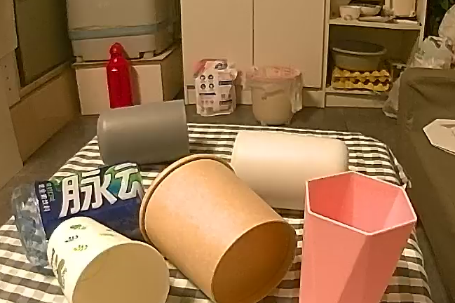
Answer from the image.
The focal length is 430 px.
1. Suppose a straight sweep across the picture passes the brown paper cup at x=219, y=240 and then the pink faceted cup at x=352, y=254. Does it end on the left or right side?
right
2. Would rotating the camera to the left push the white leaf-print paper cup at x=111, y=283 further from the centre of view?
no
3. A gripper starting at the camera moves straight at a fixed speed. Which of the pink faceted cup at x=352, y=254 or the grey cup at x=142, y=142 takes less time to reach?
the pink faceted cup
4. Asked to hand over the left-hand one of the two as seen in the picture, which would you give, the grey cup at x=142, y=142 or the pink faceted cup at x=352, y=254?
the grey cup
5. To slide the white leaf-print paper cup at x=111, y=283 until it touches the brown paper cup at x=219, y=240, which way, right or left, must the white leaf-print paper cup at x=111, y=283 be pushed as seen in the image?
right
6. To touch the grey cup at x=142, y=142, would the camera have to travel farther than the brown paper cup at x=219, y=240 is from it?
yes
